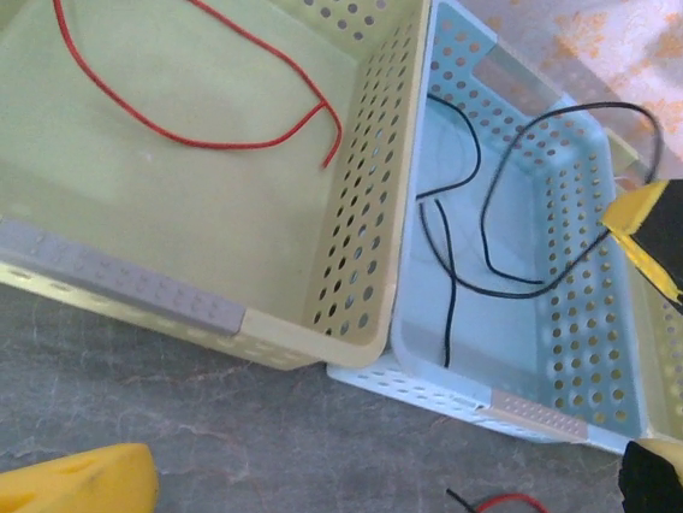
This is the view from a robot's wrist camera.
**Question:** Would turning the camera left reduce the error in centring the blue basket located at (601, 349)?
**Answer:** no

**Question:** If one arm comes in from the left edge of the photo and another from the right, which arm is nearer to the blue basket located at (601, 349), right or left?
**Answer:** right

**Question:** If you push the grey strips located at (132, 284) sideways from its left side, as seen from the camera, does it move away from the gripper or toward the gripper?
**Answer:** toward the gripper

